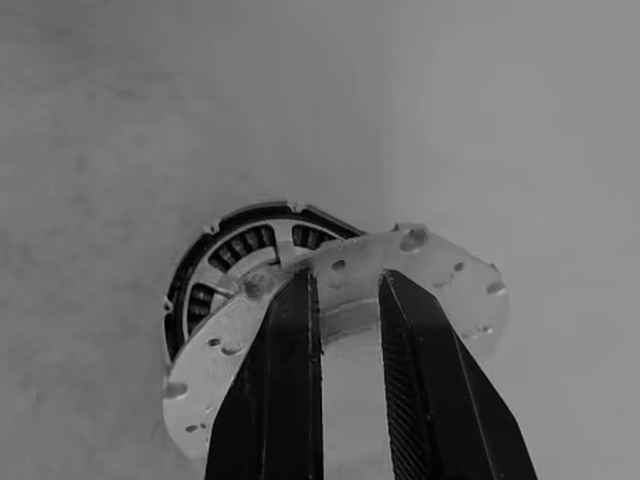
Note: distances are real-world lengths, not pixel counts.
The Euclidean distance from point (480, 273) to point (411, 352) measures 4.8 cm.
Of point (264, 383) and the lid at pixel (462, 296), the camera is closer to point (264, 383).
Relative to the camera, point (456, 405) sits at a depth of 7.1 cm.
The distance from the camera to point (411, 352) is 7.8 cm.
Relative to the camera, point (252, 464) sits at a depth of 6.3 cm.
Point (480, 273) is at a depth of 12.0 cm.
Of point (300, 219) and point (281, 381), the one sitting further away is point (300, 219).
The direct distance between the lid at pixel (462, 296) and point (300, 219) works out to 10.4 cm.
